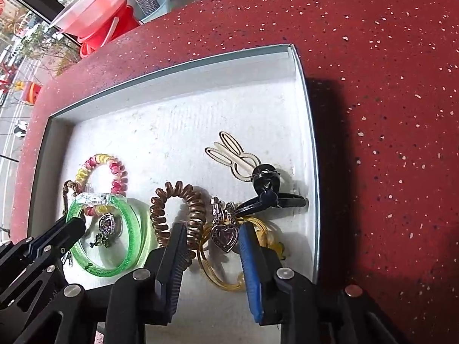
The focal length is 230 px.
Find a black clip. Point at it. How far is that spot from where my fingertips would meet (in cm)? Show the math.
Where the fingertips would meet: pixel (213, 236), depth ≈ 12.9 cm
Black clip: pixel (265, 177), depth ≈ 12.8 cm
Ahead = object depth - fingertip depth = 12.8 - 12.9 = -0.1 cm
Right of the fingertips ≈ 2.9 cm
Down from the fingertips ≈ -3.4 cm
Total distance = √(ahead² + right² + down²) = √((-0.1)² + 2.9² + (-3.4)²) = 4.5 cm
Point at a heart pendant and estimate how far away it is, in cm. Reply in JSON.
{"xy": [224, 235], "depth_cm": 14.5}
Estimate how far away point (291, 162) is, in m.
0.148
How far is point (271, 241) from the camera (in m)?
0.134
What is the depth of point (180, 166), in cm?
17.9
